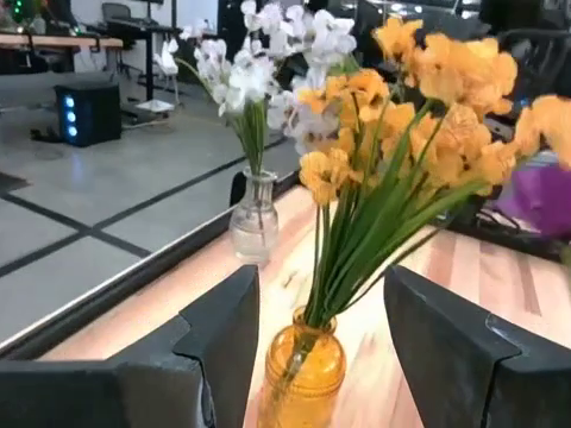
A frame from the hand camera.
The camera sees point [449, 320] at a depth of 0.07 m.
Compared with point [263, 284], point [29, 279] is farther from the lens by 1.14 m.
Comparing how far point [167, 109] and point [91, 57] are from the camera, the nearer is point [91, 57].
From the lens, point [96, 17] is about 3.56 m away.
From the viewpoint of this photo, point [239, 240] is 0.56 m away.
